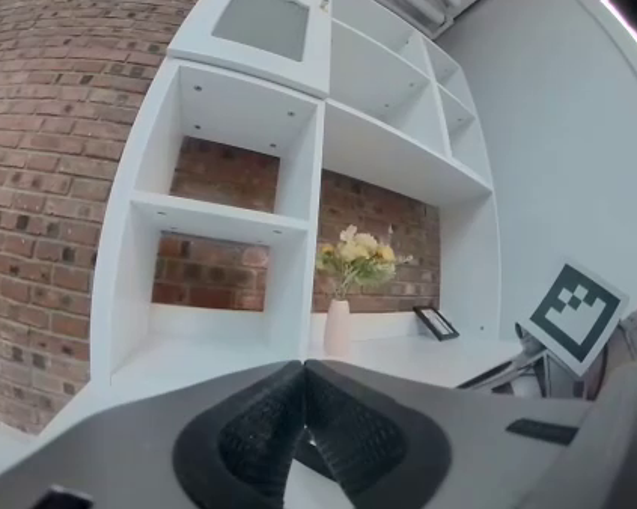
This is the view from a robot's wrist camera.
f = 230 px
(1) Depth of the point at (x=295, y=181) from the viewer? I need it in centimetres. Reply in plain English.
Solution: 41.3 centimeters from the camera.
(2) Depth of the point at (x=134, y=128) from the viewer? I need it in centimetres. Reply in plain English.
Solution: 23.2 centimeters from the camera.
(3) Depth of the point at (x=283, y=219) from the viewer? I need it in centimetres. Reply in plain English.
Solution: 32.2 centimeters from the camera.
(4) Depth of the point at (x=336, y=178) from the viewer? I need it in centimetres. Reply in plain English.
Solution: 74.9 centimeters from the camera.
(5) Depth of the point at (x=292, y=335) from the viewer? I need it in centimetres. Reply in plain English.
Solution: 34.1 centimeters from the camera.
